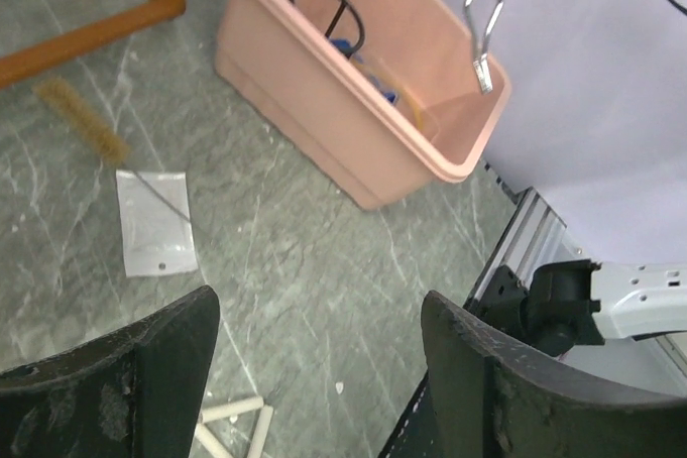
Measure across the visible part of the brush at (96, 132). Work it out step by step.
Real span ≈ 17.0 cm
Edges: (44, 80), (184, 220)
Span in pixels = √((184 − 44)² + (220 − 80)²) = 198 px
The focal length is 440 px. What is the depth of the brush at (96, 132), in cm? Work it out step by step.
Depth = focal length × real span ÷ span in pixels = 440 × 17.0 ÷ 198 = 37.8 cm
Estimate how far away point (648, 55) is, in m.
0.529
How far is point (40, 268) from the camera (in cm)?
32.9
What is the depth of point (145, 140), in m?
0.408
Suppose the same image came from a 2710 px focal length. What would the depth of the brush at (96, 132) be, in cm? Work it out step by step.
Depth = focal length × real span ÷ span in pixels = 2710 × 17.0 ÷ 198 = 232.7 cm
